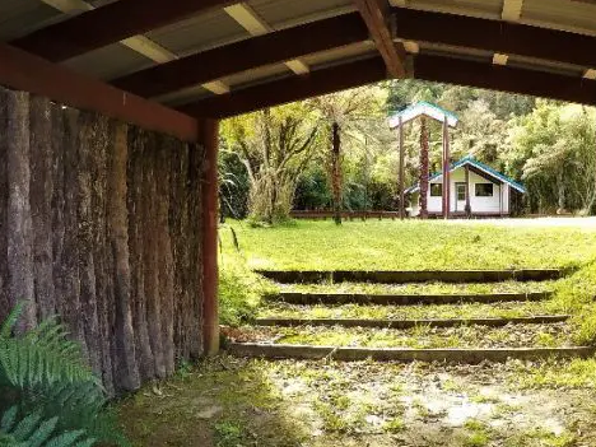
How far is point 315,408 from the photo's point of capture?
6.44 metres

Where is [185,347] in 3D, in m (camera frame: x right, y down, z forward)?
(-1.04, 1.17, 7.90)

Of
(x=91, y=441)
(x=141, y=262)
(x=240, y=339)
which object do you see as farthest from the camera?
(x=240, y=339)

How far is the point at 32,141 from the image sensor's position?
214 inches

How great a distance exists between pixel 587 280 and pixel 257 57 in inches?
216

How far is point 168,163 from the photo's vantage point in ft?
25.0

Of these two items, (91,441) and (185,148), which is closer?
(91,441)

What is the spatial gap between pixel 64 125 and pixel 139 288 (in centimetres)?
169

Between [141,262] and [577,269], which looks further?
[577,269]

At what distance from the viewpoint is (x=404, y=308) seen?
10.1 m

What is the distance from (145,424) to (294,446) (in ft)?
3.82

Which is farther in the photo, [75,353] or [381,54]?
[381,54]

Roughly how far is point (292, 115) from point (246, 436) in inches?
553

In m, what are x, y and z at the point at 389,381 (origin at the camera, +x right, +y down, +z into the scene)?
(0.83, 1.42, 7.27)

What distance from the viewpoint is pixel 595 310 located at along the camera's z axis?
870 cm

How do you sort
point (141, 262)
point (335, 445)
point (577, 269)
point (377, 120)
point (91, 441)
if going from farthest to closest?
point (377, 120), point (577, 269), point (141, 262), point (335, 445), point (91, 441)

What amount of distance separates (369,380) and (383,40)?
3.05 meters

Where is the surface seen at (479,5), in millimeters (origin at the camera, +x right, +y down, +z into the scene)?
(1339, -1606, 5796)

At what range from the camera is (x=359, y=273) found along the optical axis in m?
11.5

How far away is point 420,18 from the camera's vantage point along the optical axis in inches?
260

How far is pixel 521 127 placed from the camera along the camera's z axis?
116 ft

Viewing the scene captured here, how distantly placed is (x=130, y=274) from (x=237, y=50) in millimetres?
2047

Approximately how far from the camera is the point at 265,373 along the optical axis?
25.1 feet
